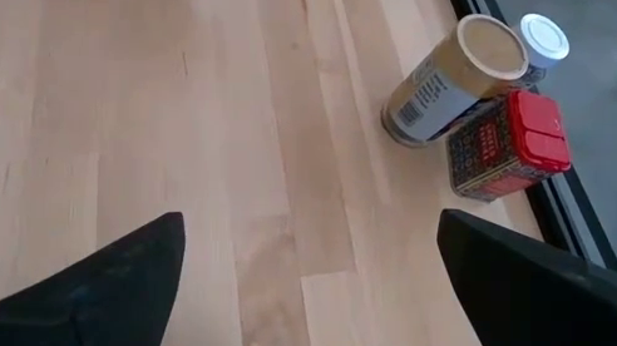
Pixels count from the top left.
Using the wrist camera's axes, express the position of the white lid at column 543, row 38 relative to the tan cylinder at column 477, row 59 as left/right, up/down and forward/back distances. right by 0.068 m, up by 0.025 m, forward by 0.029 m
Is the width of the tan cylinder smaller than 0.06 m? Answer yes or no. yes
